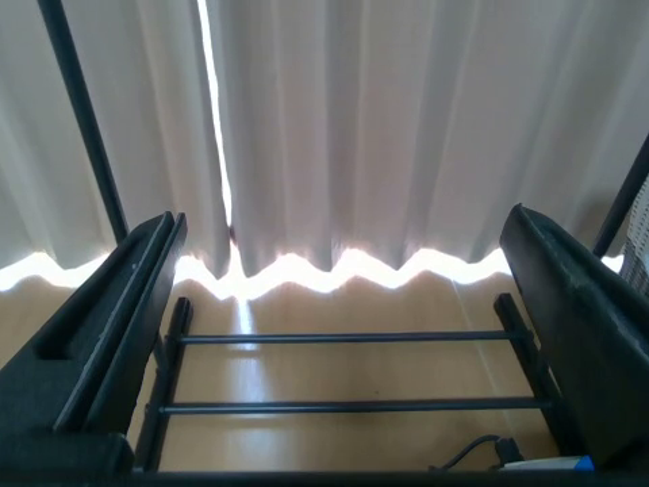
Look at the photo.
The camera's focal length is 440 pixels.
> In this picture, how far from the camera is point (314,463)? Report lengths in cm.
75.7 cm
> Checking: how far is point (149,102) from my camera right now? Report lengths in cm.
83.6 cm
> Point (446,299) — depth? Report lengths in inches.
41.5 in
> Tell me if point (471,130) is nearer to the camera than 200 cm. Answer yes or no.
Yes
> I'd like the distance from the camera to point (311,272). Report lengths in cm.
109.1 cm
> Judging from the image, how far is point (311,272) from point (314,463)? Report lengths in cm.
45.5 cm
